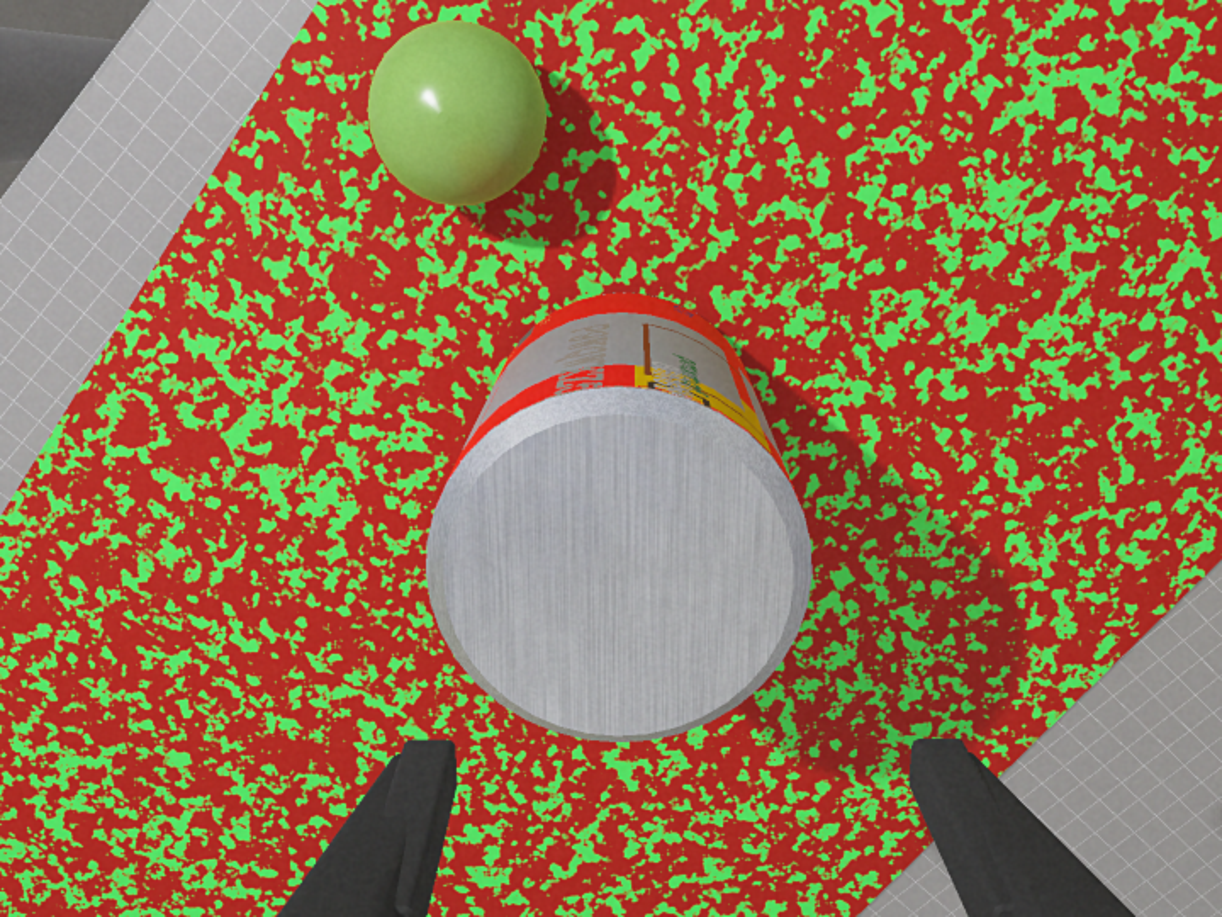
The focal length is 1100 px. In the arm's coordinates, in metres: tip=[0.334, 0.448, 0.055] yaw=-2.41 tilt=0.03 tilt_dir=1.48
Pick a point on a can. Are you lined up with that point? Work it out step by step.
Can: at (620, 528)
Going straight down, the gripper lands at: (671, 597)
Gap right in the picture ≈ -0.010 m
Gap up in the picture ≈ 0.014 m
Picture right, in the arm's axes = (cos(yaw), sin(yaw)) = (cos(-2.41), sin(-2.41)) = (-0.744, -0.668)
Picture up, in the arm's axes = (-sin(yaw), cos(yaw)) = (0.668, -0.744)
Move = gap right * picture right + gap up * picture up = -0.010 * (-0.744, -0.668) + 0.014 * (0.668, -0.744) = (0.017, -0.004) m
New position = tip + move = (0.334, 0.448) + (0.017, -0.004) = (0.351, 0.444) m
Distance to move = sqrt(0.017^2 + (-0.004)^2) = 0.017 m
Lined up (within 0.02 m)? 0.017 < 0.02, so yes
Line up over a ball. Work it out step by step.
Ball: at (457, 112)
Going straight down, the gripper lands at: (671, 597)
Gap right in the picture ≈ -0.046 m
Gap up in the picture ≈ 0.087 m
Picture right, in the arm's axes = (cos(yaw), sin(yaw)) = (cos(-2.41), sin(-2.41)) = (-0.744, -0.668)
Picture up, in the arm's axes = (-sin(yaw), cos(yaw)) = (0.668, -0.744)
Move = gap right * picture right + gap up * picture up = -0.046 * (-0.744, -0.668) + 0.087 * (0.668, -0.744) = (0.092, -0.034) m
New position = tip + move = (0.334, 0.448) + (0.092, -0.034) = (0.426, 0.414) m
Distance to move = sqrt(0.092^2 + (-0.034)^2) = 0.098 m
Lined up to begin with (within 0.02 m)? 0.098 >= 0.02, so no
